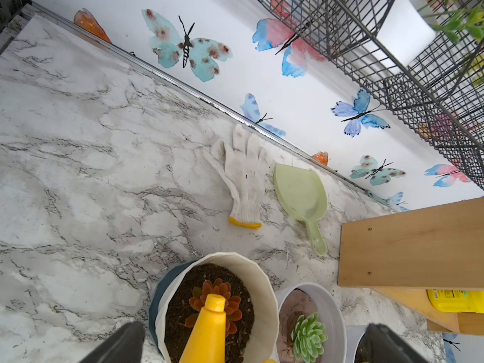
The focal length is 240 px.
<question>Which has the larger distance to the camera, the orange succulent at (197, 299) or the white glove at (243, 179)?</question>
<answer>That's the white glove.</answer>
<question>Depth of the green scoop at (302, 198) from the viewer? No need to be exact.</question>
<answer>Around 55 cm.</answer>
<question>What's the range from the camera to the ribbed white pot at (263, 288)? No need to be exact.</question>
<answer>Around 31 cm.</answer>
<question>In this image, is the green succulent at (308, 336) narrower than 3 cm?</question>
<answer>no</answer>
